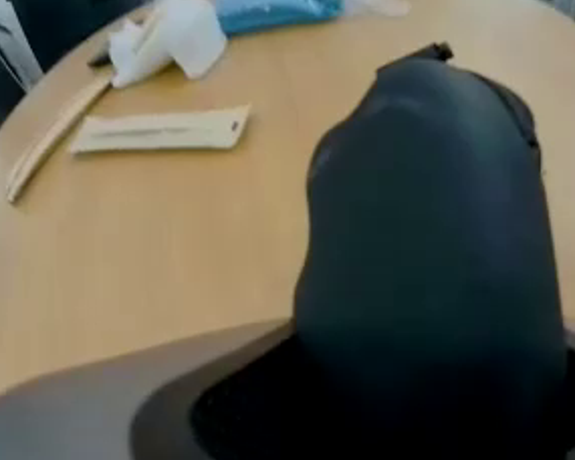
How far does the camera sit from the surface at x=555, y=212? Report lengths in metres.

0.156 metres

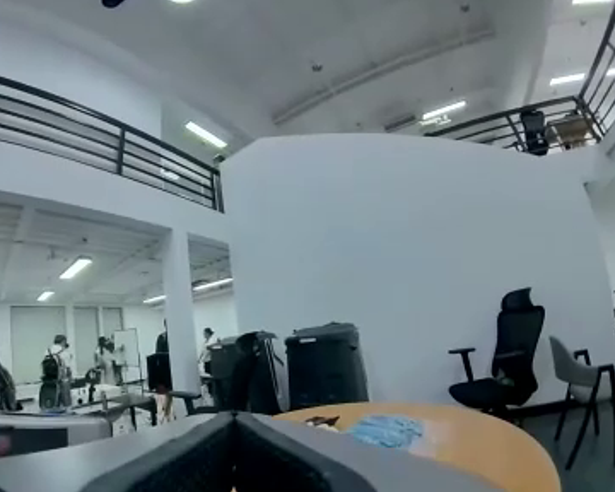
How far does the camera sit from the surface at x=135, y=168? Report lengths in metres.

2.406 metres

